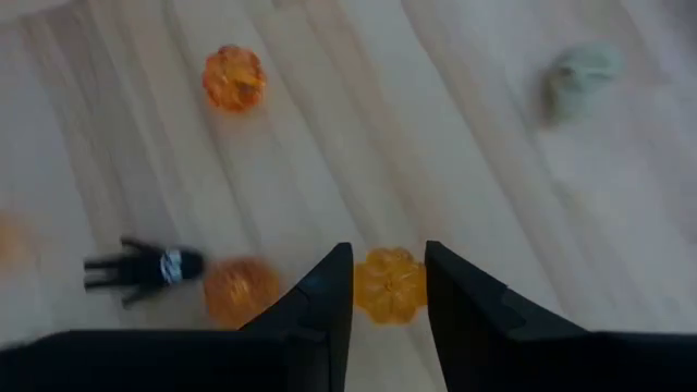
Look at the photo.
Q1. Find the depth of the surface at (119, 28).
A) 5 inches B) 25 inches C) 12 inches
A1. A

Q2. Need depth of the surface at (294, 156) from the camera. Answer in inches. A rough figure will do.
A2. 5 inches

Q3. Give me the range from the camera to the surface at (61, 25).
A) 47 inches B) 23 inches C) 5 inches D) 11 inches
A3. C

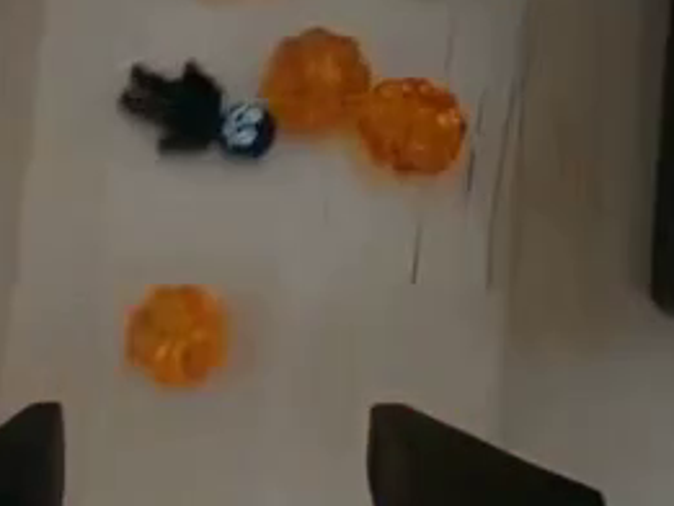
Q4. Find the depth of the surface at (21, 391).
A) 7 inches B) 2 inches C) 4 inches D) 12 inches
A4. A

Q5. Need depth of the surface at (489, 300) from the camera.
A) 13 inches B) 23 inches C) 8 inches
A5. C

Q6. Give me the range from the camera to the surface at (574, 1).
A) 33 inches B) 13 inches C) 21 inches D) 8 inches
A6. D

